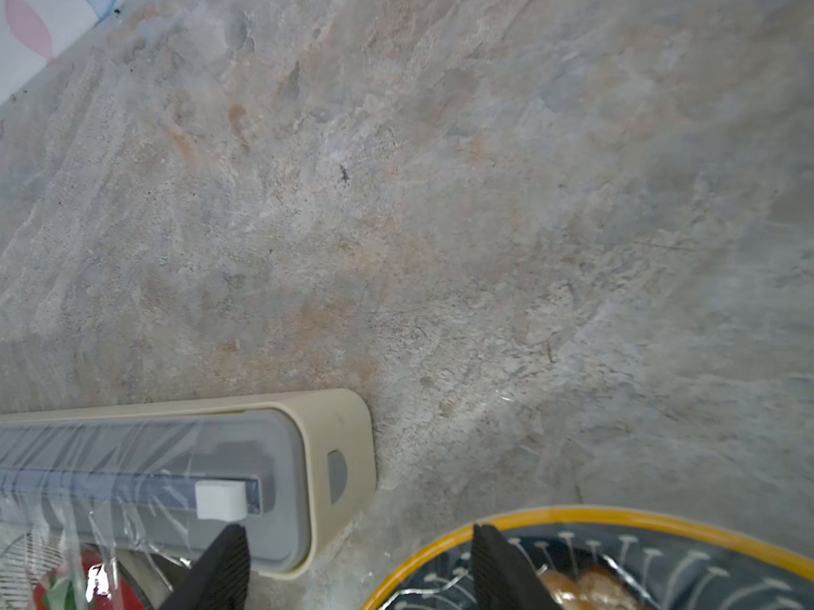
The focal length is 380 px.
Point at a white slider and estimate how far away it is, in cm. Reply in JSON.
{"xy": [217, 499], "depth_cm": 13.2}
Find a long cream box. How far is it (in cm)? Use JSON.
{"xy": [353, 434], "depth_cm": 16.1}
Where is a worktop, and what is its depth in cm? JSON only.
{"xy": [493, 223], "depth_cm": 16.0}
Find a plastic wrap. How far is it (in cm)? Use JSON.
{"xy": [23, 505], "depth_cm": 17.8}
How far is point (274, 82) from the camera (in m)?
0.216
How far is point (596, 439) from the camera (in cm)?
14.2
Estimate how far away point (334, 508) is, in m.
0.143
